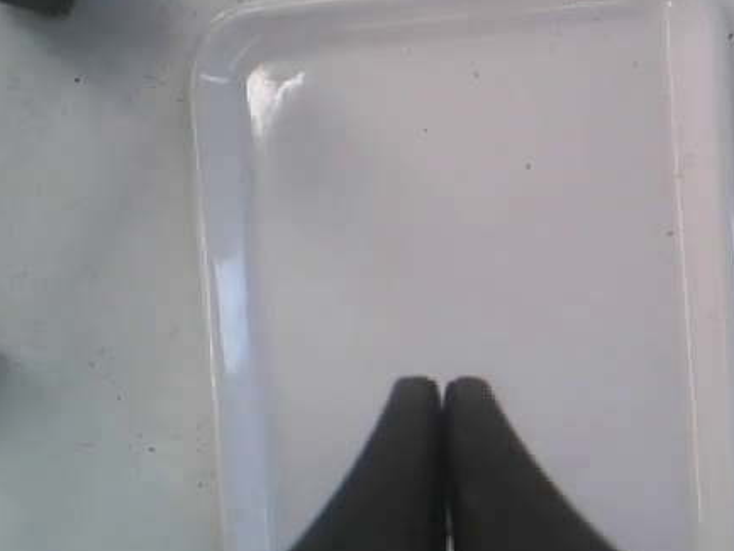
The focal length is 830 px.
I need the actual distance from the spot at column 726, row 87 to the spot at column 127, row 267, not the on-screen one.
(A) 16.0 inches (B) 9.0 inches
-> B
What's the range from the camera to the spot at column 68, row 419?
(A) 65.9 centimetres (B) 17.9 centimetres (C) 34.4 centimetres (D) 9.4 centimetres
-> C
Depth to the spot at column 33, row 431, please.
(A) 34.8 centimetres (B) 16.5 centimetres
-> A
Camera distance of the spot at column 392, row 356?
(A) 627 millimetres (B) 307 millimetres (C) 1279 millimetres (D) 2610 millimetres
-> B
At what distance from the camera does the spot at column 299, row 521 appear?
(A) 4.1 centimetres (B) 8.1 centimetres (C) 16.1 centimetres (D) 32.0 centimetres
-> D
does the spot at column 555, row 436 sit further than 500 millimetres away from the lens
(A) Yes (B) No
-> B
